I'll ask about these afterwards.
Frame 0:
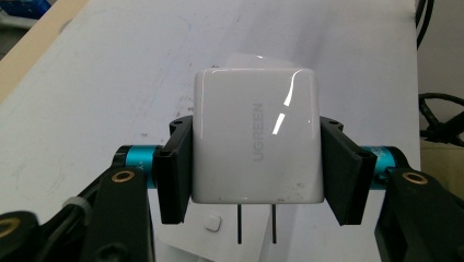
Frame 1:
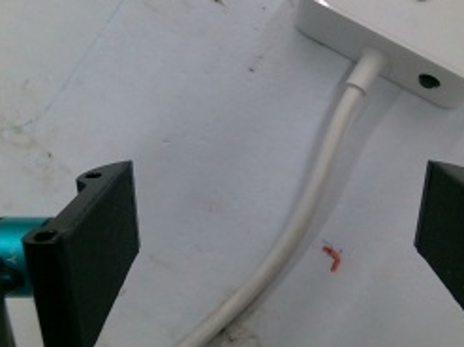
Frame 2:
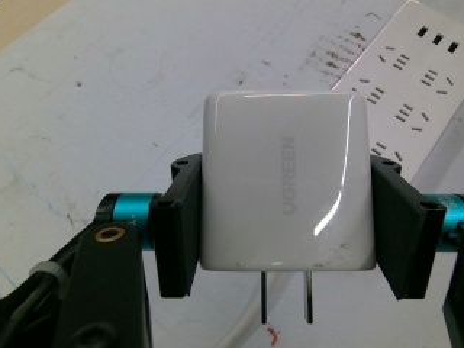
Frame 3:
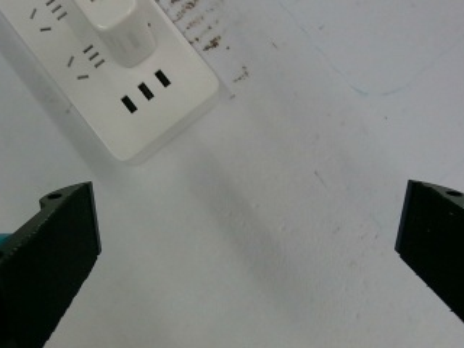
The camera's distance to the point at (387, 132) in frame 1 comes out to 18 centimetres.
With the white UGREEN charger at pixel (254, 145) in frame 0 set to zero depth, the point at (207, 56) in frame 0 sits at 25 centimetres.
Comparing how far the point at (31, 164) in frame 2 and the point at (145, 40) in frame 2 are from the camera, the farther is the point at (145, 40) in frame 2.
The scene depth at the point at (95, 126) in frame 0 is 29 centimetres.
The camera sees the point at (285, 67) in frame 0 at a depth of 30 centimetres.
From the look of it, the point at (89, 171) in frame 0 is 26 centimetres from the camera.
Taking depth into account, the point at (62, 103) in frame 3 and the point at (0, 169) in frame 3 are 7 centimetres apart.
